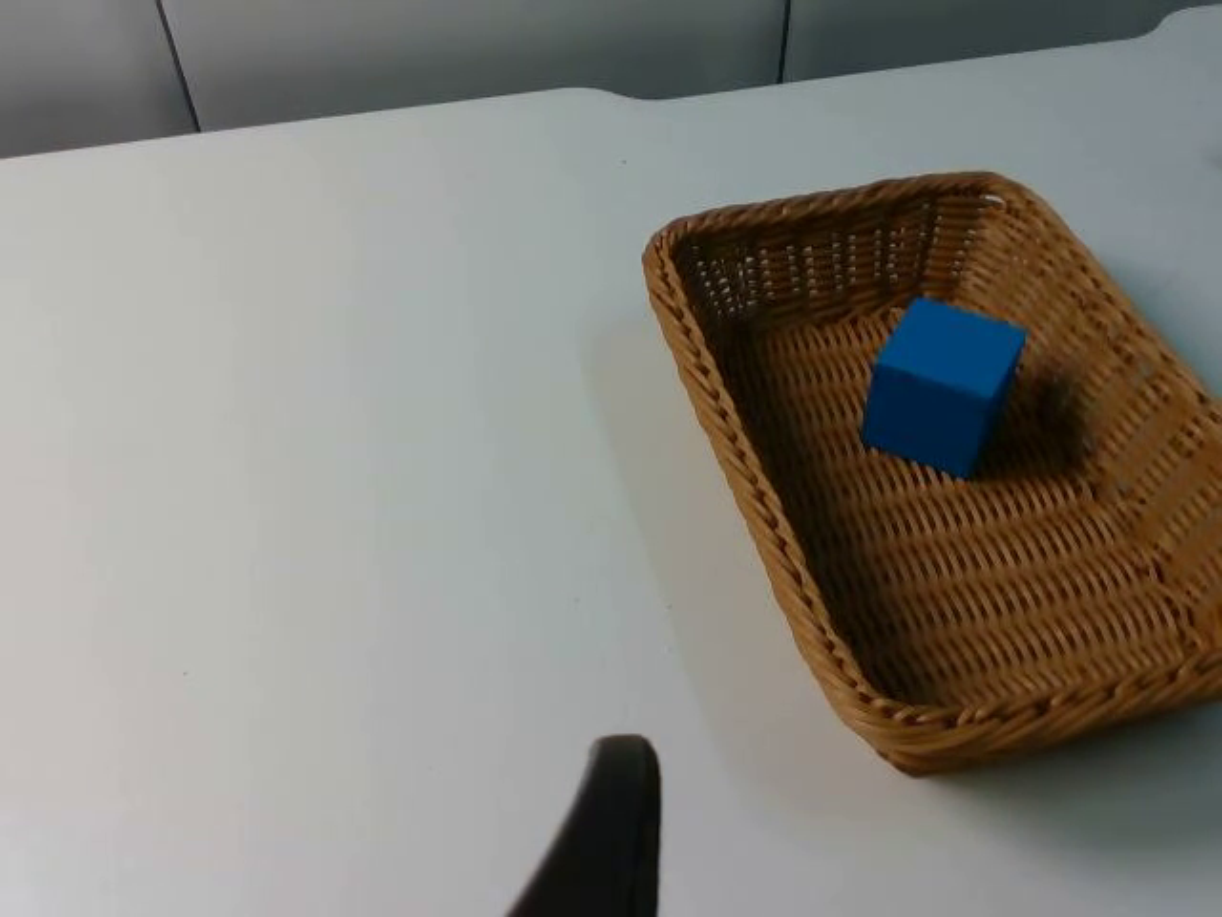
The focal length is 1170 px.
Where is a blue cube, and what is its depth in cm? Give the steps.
Pixel: (944, 371)
Edges: (912, 458), (964, 313)
Apparent span = √((964 − 912)² + (458 − 313)²) = 154 px
Physical span ≈ 6.8 cm
Depth = focal length × physical span ÷ apparent span = 1170 × 6.8 ÷ 154 = 51.7 cm
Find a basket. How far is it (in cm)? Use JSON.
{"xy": [1028, 606], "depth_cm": 48.1}
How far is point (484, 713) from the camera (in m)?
0.463
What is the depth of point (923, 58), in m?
0.871
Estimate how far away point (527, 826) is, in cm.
43.1
